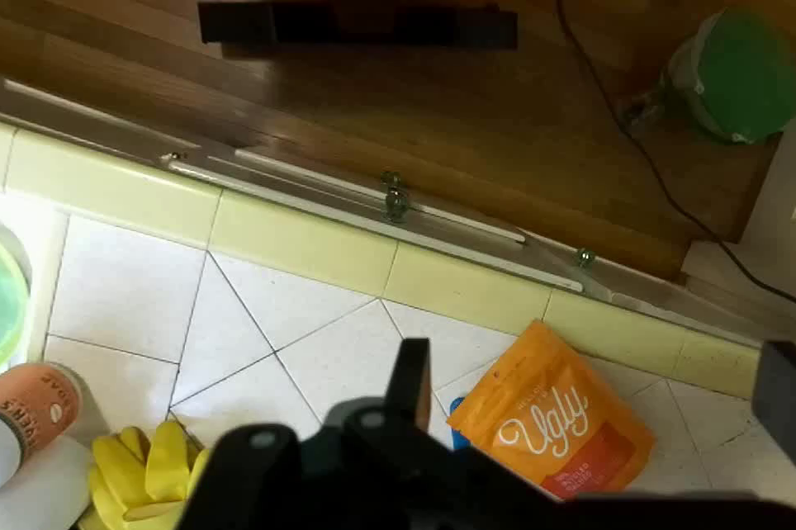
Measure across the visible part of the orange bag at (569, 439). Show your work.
Actual span: about 16.7 cm
Opposite edges: (490, 368), (623, 487)
Span in the image = sqrt((623 - 490)^2 + (487 - 368)^2) = 178 px
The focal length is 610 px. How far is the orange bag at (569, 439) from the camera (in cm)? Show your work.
Depth = focal length * actual span / span in the image = 610 * 16.7 / 178 = 57.2 cm
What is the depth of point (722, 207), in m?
1.534
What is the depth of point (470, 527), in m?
0.083
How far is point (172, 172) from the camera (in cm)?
52.0
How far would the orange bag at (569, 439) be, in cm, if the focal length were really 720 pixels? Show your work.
Depth = focal length * actual span / span in the image = 720 * 16.7 / 178 = 67.6 cm
